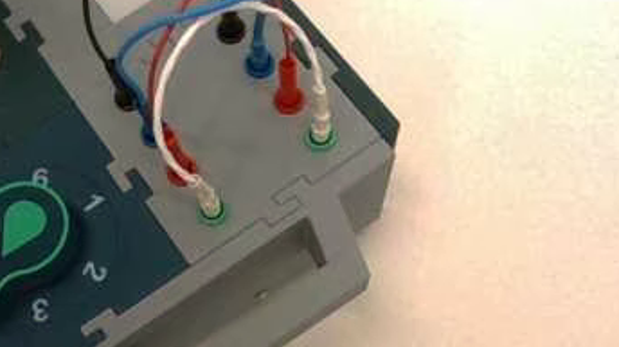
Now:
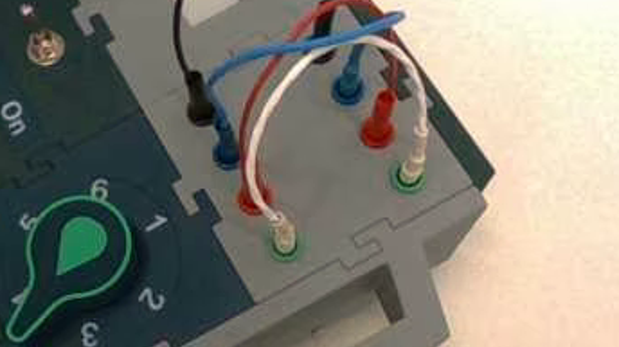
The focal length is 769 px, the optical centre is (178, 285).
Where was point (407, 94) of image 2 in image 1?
[305, 56]
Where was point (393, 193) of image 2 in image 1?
[307, 152]
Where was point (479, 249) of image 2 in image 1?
[401, 203]
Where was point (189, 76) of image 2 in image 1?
[108, 64]
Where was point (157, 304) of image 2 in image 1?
[100, 276]
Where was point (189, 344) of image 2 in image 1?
[132, 308]
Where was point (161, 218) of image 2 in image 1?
[97, 197]
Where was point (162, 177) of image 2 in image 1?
[97, 160]
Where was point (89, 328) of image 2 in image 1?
[39, 303]
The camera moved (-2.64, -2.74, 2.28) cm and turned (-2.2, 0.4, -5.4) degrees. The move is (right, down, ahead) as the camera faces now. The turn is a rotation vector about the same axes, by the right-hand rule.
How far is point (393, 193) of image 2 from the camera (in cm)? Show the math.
Match in image 1: (307, 152)
Lens distortion: small
Corrected for the turn = (307, 152) rotated by (2.2, -0.4, 5.4) degrees = (316, 134)
Shift in x = 316 - 393 = -77 px
Pixels from centre = 316 - 178 = 138 px
Depth = (focal length * move right - pixels from centre * move ahead) / shift = (769 * (-2.64) - 138 * 2.28) / (-77) = (-2030.16 - 314.64) / (-77) = -2344.8 / (-77) = 30.5 cm
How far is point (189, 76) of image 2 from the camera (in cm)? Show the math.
Match in image 1: (108, 64)
Lens distortion: small
Corrected for the turn = (108, 64) rotated by (2.2, -0.4, 5.4) degrees = (124, 26)
Shift in x = 124 - 189 = -65 px
Pixels from centre = 124 - 178 = -54 px
Depth = (focal length * move right - pixels from centre * move ahead) / shift = (769 * (-2.64) - (-54) * 2.28) / (-65) = (-2030.16 - (-123.12)) / (-65) = -1907.04 / (-65) = 29.3 cm
